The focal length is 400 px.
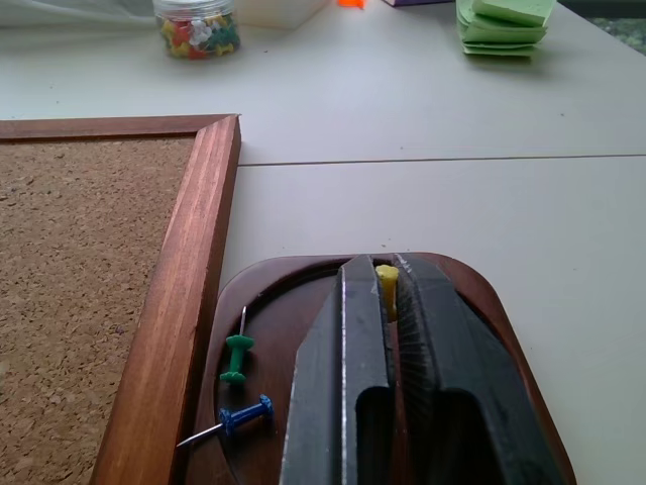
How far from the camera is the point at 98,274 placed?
0.14 metres

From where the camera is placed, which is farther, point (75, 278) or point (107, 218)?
point (107, 218)

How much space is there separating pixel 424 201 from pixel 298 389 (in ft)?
0.45

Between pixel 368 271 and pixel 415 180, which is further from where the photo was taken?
pixel 415 180

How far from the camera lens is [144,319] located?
0.400 feet

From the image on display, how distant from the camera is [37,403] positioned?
10.6 cm

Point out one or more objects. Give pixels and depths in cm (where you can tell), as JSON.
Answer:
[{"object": "yellow pushpin", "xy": [386, 282]}, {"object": "tray", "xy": [485, 303], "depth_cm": 13.0}]

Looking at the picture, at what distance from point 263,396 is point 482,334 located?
6.7cm

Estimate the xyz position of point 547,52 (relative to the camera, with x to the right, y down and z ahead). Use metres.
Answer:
(0.189, -0.156, 0.321)

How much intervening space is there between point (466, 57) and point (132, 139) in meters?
0.26

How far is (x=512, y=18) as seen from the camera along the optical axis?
0.28 metres

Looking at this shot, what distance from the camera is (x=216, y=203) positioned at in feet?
0.53

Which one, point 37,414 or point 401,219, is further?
point 401,219

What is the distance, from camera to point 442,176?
19.7 cm

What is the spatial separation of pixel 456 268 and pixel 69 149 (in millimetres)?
192

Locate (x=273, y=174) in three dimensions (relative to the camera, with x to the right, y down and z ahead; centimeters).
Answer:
(-2.2, -3.4, 19.6)

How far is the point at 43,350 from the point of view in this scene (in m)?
0.12

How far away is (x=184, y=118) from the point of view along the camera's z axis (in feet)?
0.70
